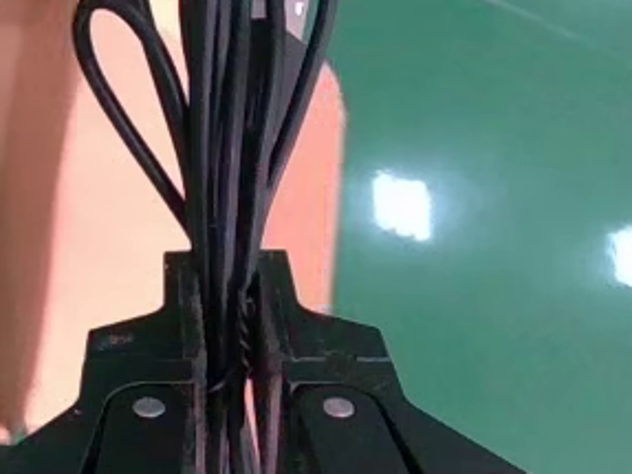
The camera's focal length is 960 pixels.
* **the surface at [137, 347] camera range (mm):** 129
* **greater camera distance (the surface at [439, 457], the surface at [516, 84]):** surface at [516, 84]
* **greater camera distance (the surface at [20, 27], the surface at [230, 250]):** surface at [20, 27]
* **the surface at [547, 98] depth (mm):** 803
